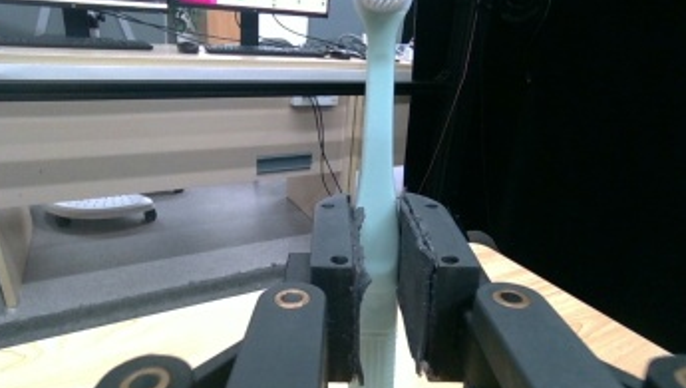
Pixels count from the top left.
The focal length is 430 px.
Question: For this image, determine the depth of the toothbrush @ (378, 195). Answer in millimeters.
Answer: 96

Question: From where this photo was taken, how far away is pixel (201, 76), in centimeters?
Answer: 108.9

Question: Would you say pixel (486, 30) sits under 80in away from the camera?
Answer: yes

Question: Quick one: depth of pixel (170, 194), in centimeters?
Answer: 217.0

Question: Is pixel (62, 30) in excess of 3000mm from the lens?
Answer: no

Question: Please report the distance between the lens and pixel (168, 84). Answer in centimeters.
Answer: 100.1

